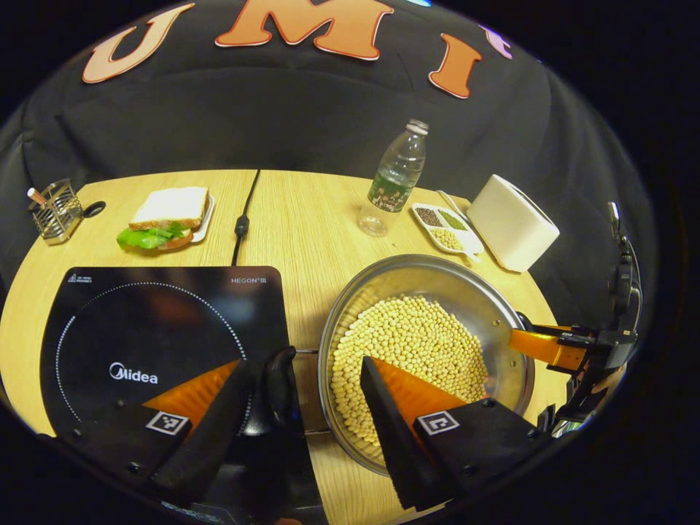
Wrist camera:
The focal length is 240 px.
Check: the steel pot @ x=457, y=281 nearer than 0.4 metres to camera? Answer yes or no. yes
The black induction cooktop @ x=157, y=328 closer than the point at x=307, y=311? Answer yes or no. yes
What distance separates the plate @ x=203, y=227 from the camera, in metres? 0.270
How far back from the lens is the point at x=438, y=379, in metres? 0.215
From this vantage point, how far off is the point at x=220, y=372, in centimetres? 11.0
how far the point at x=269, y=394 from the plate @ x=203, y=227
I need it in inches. 10.2
